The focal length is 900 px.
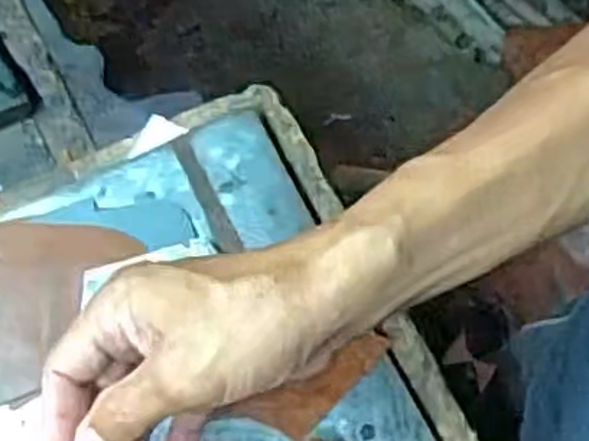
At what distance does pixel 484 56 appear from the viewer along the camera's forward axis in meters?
1.69

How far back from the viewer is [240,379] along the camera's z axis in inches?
12.94

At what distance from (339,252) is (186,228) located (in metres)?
0.18

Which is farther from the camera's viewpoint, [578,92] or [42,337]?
[42,337]

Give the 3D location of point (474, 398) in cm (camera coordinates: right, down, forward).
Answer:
(14.8, 14.7, 73.4)

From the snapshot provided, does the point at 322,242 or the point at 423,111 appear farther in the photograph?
the point at 423,111

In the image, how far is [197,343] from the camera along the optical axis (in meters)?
0.33

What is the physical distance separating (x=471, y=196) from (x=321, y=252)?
0.200 feet

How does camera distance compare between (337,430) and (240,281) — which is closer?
(240,281)

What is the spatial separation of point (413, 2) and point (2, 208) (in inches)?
54.63

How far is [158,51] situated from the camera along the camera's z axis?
1.67m

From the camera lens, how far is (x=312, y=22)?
177.2 centimetres

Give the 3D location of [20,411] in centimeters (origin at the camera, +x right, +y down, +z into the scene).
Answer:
(-14.1, 9.9, 46.0)

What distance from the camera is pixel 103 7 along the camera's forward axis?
172.3cm

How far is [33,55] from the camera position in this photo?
62.1cm

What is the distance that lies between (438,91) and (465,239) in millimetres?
1371

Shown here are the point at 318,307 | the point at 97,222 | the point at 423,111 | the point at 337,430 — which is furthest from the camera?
the point at 423,111

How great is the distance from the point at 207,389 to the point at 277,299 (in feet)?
0.14

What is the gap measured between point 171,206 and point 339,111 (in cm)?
120.5

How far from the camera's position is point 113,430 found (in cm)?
34.7

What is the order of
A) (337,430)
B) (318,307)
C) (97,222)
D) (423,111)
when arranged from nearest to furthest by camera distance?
(318,307), (337,430), (97,222), (423,111)

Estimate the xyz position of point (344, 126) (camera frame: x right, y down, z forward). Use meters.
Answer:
(0.093, -0.175, 1.678)

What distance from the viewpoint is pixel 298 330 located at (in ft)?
1.08
